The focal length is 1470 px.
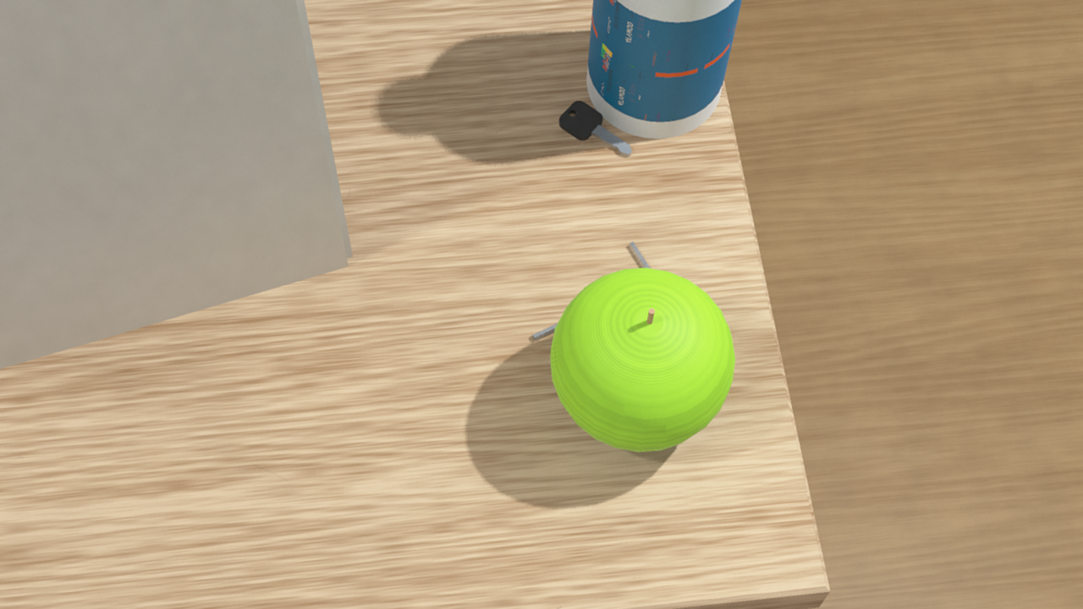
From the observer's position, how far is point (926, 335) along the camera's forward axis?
1.526 m

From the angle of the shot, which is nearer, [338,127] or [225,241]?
[225,241]

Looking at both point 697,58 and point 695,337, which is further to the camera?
point 697,58

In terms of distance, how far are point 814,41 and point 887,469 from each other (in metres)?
0.523

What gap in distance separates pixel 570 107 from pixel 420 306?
0.134 meters

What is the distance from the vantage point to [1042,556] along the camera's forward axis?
1421 mm

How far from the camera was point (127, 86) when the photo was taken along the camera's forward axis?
1.769 feet

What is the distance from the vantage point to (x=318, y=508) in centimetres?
65.4

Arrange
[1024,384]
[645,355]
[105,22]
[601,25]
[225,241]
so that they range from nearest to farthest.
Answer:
1. [105,22]
2. [645,355]
3. [225,241]
4. [601,25]
5. [1024,384]

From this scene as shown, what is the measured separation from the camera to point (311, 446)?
2.190 ft

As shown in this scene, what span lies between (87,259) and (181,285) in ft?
0.178

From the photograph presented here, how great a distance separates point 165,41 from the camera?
525mm

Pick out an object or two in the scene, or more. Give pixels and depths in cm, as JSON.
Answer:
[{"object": "key", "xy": [590, 126], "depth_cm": 74.5}]

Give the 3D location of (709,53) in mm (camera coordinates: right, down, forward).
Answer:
(79, -118, 692)

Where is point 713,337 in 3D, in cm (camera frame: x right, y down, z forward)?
(7.3, 1.4, 62.4)

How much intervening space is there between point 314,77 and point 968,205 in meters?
1.158

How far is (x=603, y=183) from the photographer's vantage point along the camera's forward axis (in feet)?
2.407

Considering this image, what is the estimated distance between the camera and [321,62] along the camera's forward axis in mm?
763
